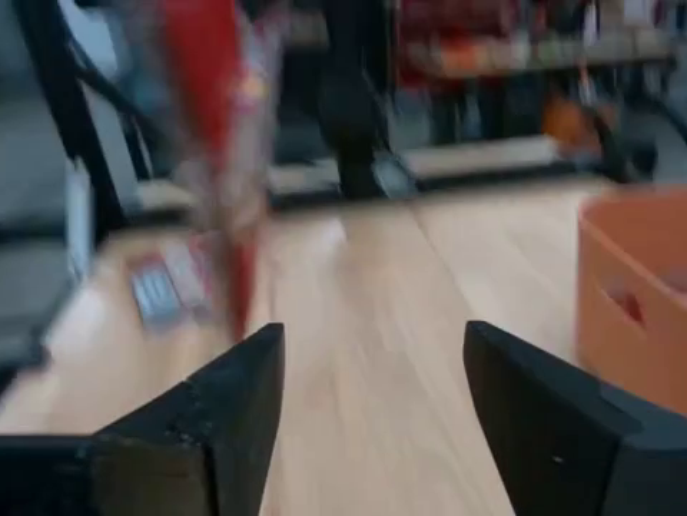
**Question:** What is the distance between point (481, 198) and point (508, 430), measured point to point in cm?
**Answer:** 60.3 centimeters

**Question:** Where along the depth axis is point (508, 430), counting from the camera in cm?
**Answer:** 8.5 centimeters

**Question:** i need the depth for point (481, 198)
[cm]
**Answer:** 65.5 centimeters

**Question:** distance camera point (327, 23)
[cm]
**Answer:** 55.5 centimeters

